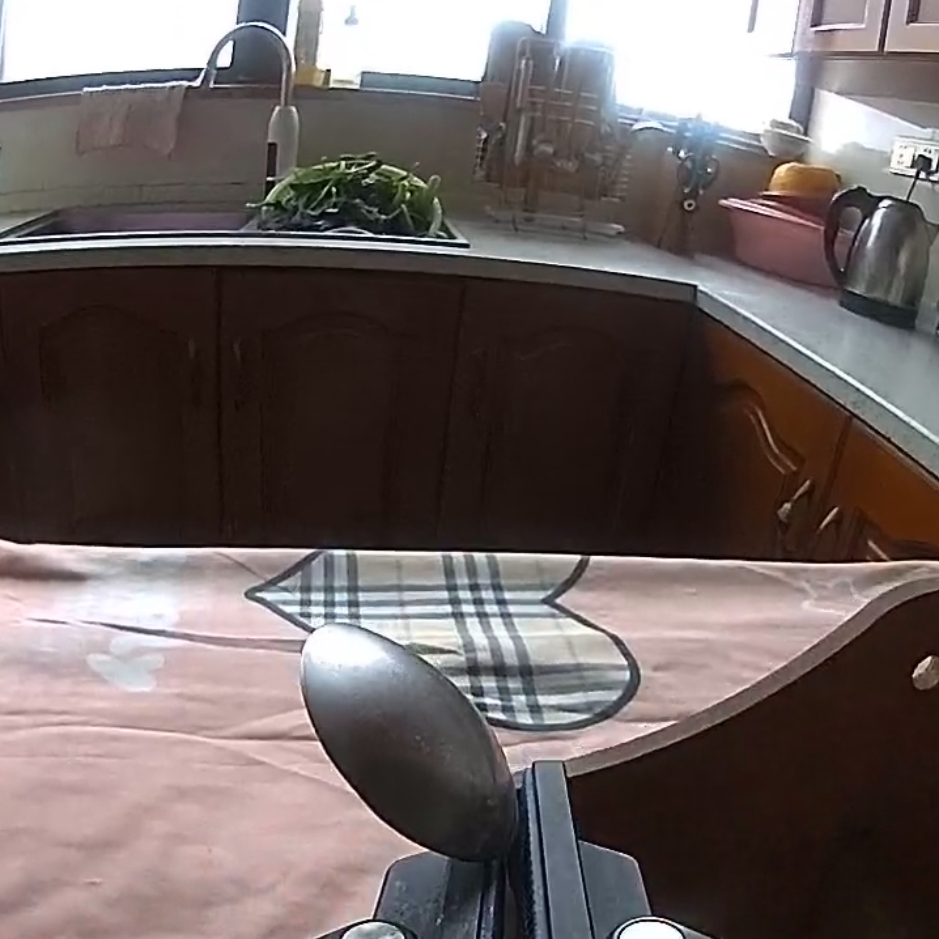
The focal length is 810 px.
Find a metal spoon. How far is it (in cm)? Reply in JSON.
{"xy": [407, 740], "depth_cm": 9.4}
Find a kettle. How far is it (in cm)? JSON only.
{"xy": [879, 280], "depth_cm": 121.4}
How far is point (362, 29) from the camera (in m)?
1.461
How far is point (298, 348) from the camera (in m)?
1.123
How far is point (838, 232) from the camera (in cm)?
125.1
